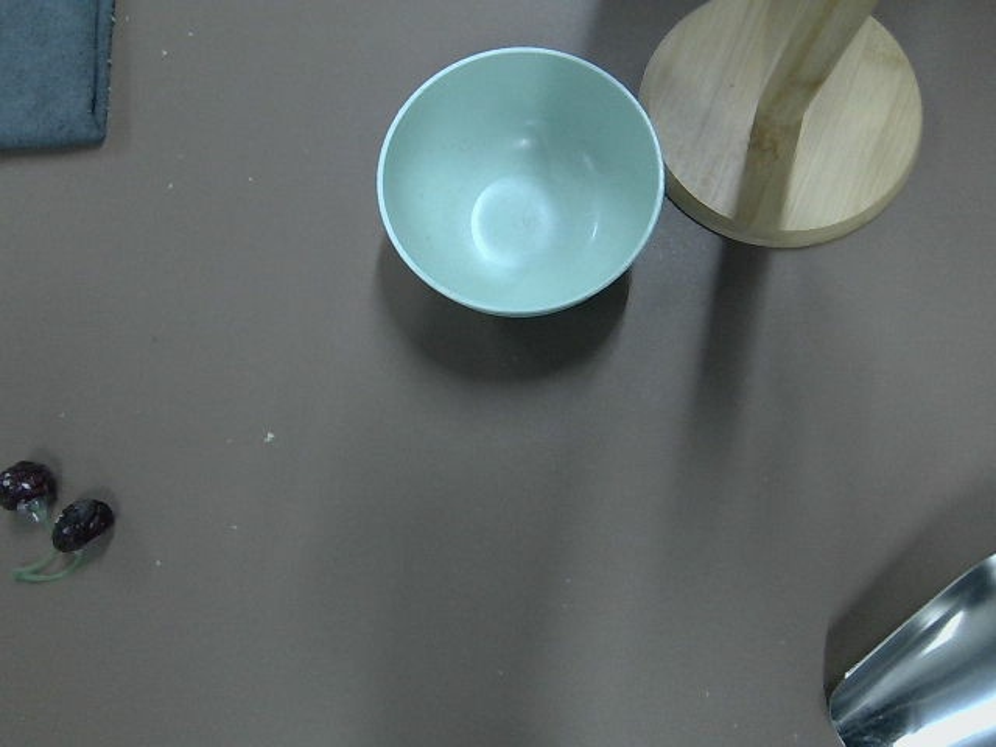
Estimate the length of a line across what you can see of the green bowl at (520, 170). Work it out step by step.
Real span ≈ 13.3 cm
Edges: (396, 118), (645, 243)
Apparent span = √((645 - 396)² + (243 - 118)²) = 279 px
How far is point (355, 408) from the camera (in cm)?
37.6
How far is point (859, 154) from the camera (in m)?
0.373
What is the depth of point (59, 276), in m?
0.399
